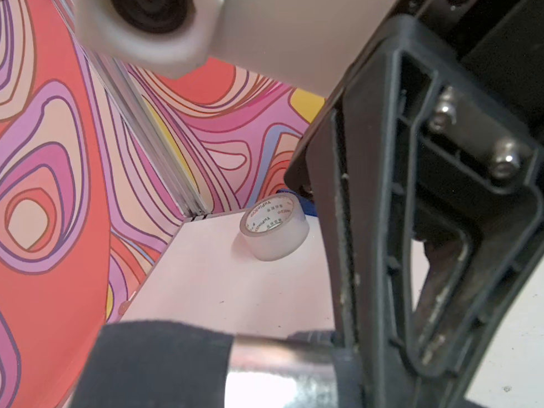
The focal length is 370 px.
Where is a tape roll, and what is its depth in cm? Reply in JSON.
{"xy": [272, 223], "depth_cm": 58.1}
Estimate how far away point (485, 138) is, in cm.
9.7
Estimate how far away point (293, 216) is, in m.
0.543
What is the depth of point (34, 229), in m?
0.527
